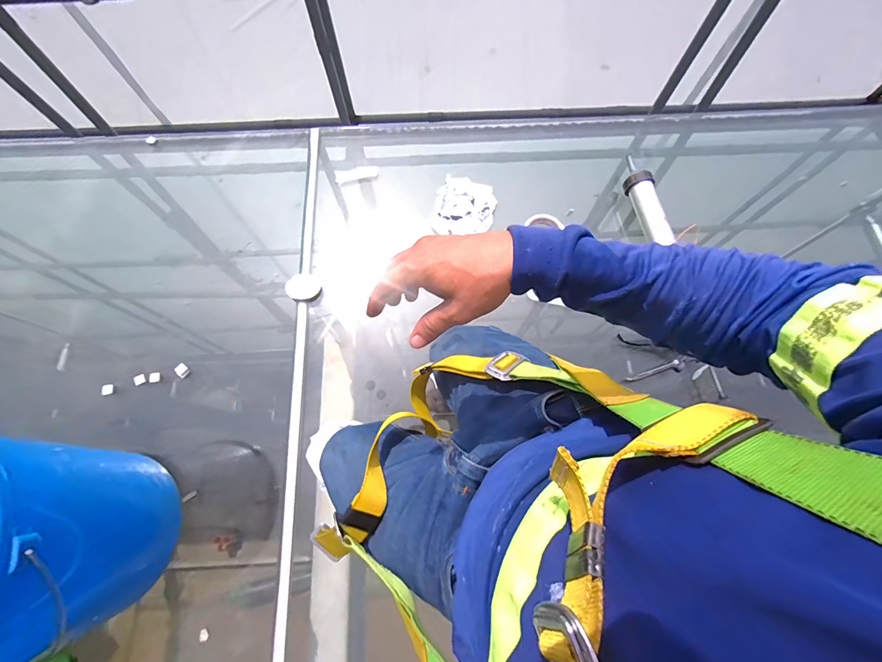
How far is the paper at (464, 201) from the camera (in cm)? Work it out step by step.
Edges: (434, 203), (497, 203)
Actual span ≈ 15.2 cm
Apparent span = 497 − 434 = 63 px
Focal length ≈ 380 px
Distance = focal length × actual span ÷ apparent span = 380 × 15.2 ÷ 63 = 91.7 cm
